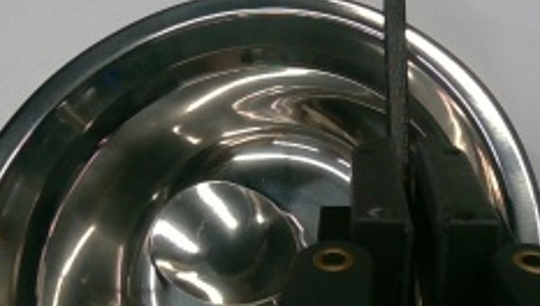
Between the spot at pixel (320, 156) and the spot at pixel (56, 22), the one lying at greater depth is the spot at pixel (56, 22).
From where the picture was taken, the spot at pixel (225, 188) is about 6 inches away.
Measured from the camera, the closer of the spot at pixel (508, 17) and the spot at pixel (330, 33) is the spot at pixel (330, 33).
